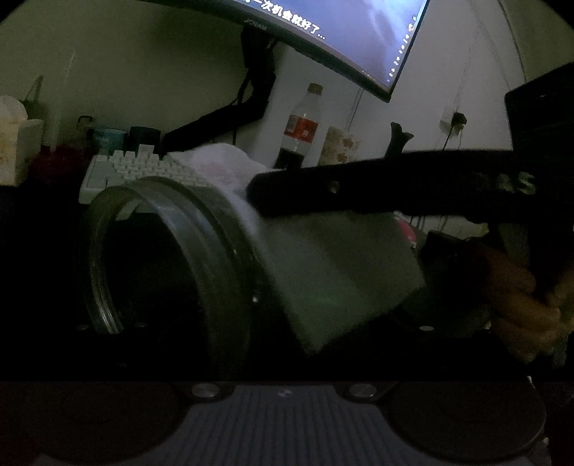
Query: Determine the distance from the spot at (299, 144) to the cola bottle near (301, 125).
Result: 0.040 meters
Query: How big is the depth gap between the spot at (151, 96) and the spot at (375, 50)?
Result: 0.089 meters
